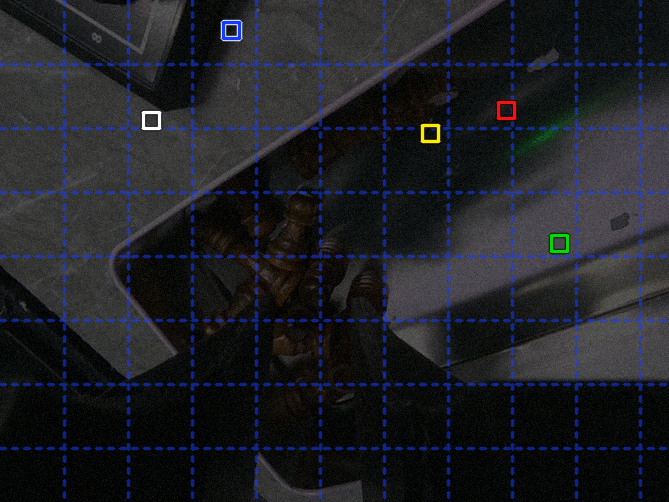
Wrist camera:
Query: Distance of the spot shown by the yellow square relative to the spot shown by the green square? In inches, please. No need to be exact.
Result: 2
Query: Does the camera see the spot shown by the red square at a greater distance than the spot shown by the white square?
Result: no
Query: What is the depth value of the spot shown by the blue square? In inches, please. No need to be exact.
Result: 6
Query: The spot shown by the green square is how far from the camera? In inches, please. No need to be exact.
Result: 6
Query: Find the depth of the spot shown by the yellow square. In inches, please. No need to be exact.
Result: 6
